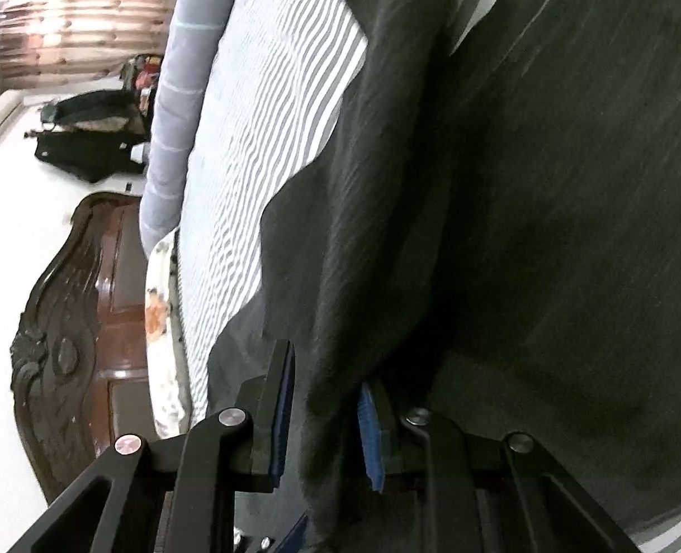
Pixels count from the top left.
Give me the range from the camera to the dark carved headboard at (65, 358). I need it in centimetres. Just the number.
111.3
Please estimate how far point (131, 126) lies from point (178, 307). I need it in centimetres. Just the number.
181.0
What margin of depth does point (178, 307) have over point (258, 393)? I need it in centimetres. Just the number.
84.2
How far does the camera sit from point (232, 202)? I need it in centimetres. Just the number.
39.3
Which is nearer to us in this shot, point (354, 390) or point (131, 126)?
point (354, 390)
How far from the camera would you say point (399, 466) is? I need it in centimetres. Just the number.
6.5
